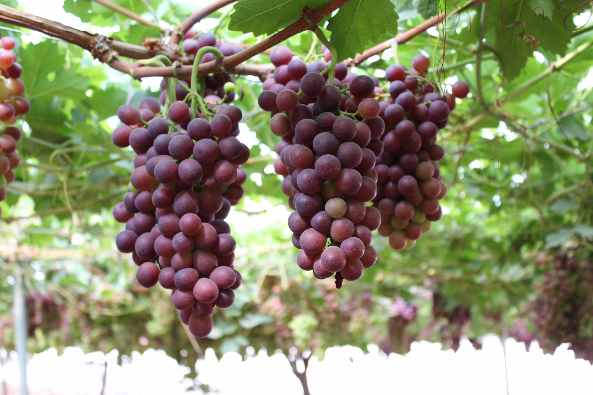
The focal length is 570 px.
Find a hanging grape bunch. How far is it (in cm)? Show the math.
Position in the image: (183, 198)
Opposite edges: (195, 335), (197, 55)
Span in pixels = √((197 − 195)² + (335 − 55)²) = 280 px
Real span ≈ 24.3 cm
Depth = focal length × real span / span in pixels = 570 × 24.3 / 280 = 49.5 cm
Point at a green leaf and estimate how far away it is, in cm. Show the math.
Position in the image: (61, 85)
Opposite edges: (29, 90), (88, 82)
Span in pixels = √((88 − 29)² + (90 − 82)²) = 60 px
Real span ≈ 8.1 cm
Depth = focal length × real span / span in pixels = 570 × 8.1 / 60 = 77.0 cm
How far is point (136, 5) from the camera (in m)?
0.85
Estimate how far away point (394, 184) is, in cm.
56.0
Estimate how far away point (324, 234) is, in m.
0.46
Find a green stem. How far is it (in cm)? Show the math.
Position in the image: (195, 79)
Opposite edges: (193, 118), (206, 47)
Span in pixels = √((206 − 193)² + (118 − 47)²) = 72 px
Real span ≈ 6.7 cm
Depth = focal length × real span / span in pixels = 570 × 6.7 / 72 = 53.0 cm
